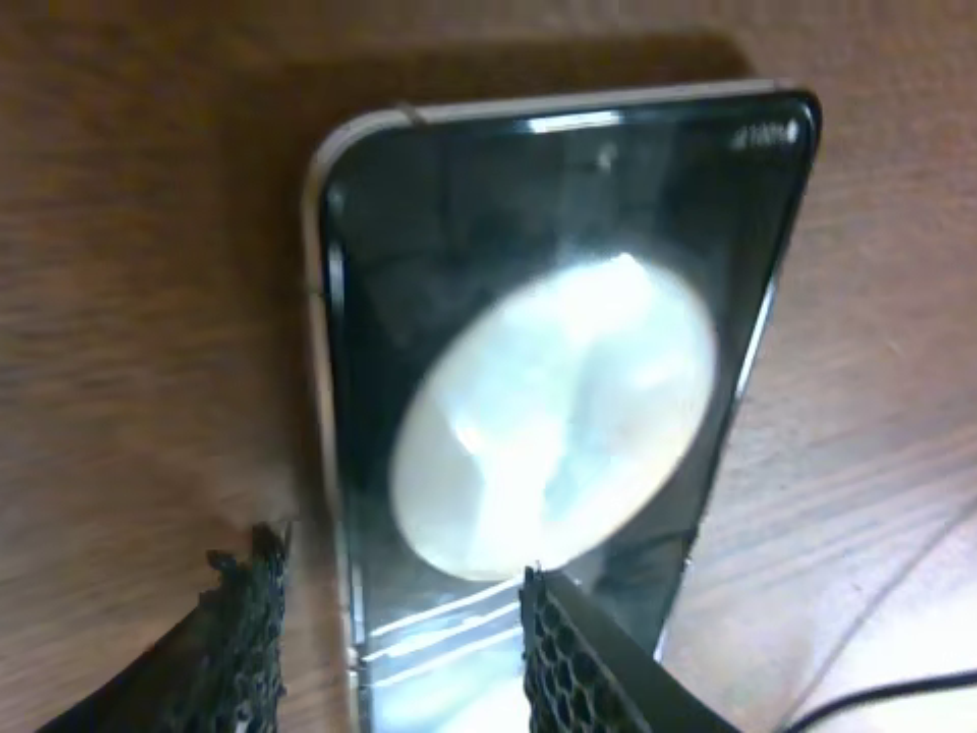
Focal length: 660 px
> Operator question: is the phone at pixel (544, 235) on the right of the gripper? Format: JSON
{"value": true}
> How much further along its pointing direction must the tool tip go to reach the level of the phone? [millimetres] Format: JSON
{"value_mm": 5}
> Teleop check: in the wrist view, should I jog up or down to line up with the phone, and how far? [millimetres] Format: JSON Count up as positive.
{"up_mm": 52}
